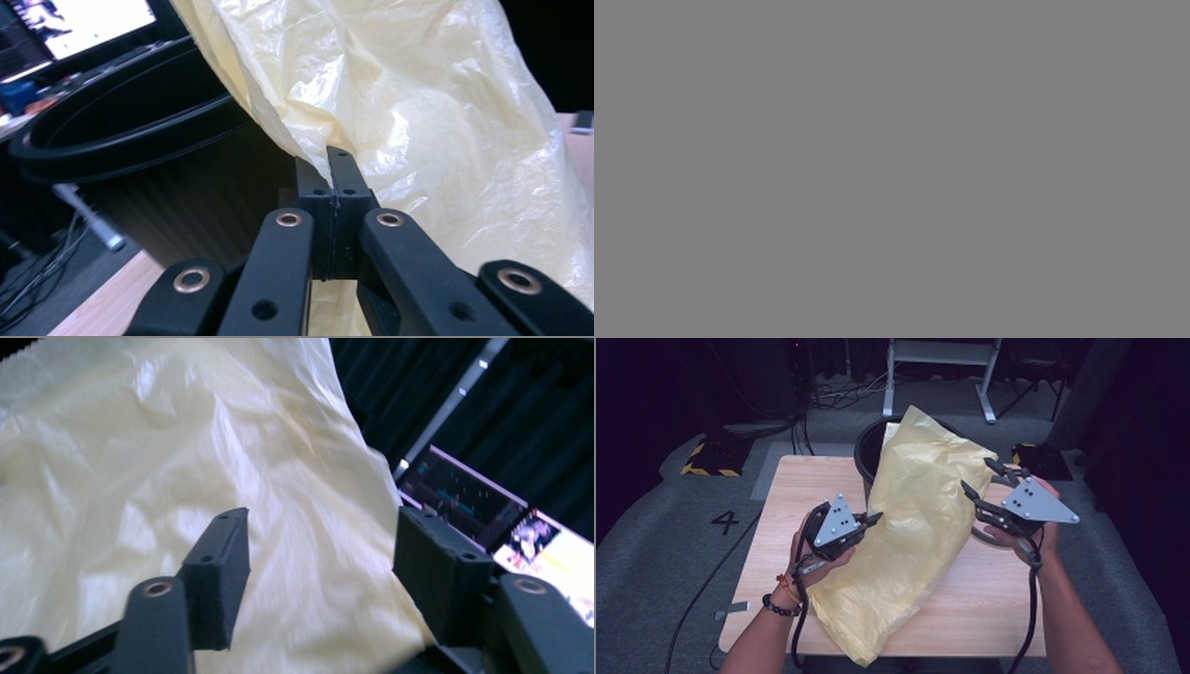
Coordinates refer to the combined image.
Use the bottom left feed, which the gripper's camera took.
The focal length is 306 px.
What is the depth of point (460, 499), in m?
1.768
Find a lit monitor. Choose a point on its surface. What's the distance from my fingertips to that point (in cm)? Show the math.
Where the fingertips would meet: at (320, 524), depth ≈ 11.2 cm
Lit monitor: at (491, 520), depth ≈ 171.0 cm
Ahead = object depth − fingertip depth = 171.0 − 11.2 = 159.8 cm
Right of the fingertips ≈ 109.1 cm
Down from the fingertips ≈ 7.6 cm
Straight-line distance = √(ahead² + right² + down²) = √(159.8² + 109.1² + 7.6²) = 193.6 cm
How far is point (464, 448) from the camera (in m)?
1.902
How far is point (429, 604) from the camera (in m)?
0.081
